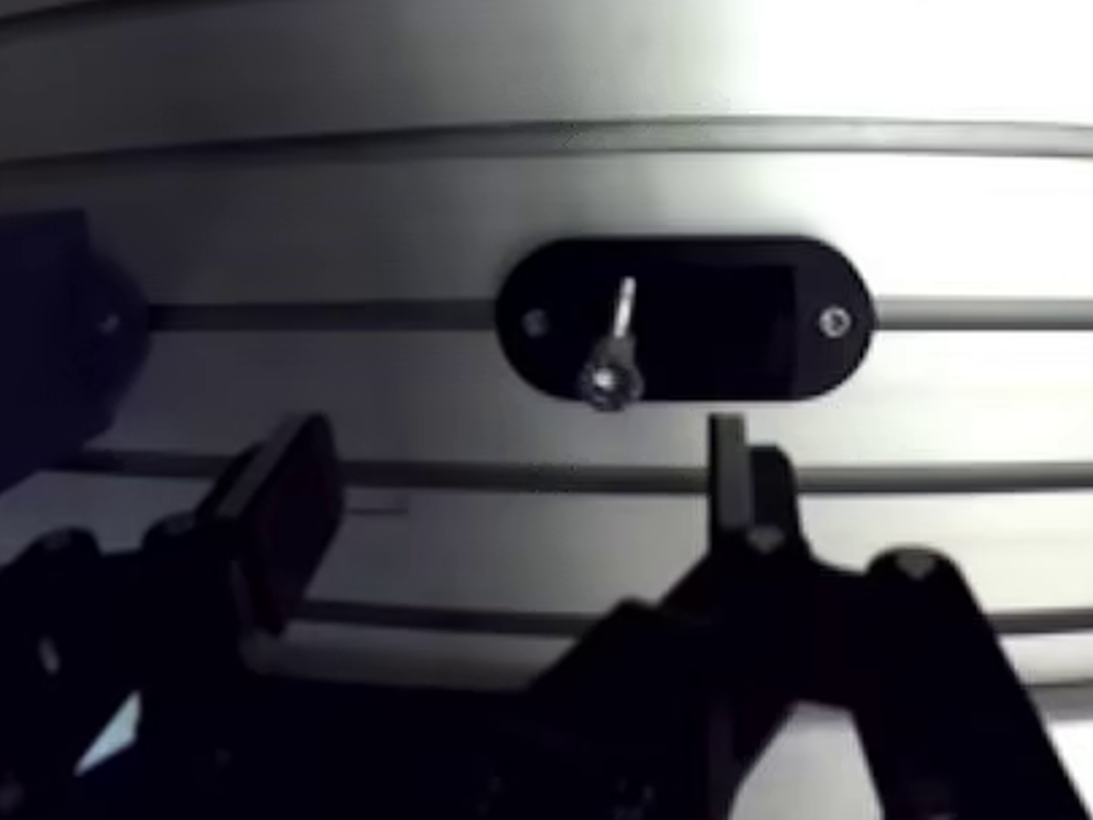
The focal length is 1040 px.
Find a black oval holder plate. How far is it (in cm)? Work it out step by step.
Location: (739, 296)
Endpoints: (496, 320), (875, 320)
Apparent size = 875 - 496 = 379 px
Physical size ≈ 10.4 cm
Depth = focal length × physical size / apparent size = 1040 × 10.4 / 379 = 28.5 cm
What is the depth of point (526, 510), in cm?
30.8
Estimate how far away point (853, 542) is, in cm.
30.6
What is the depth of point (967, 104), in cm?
27.4
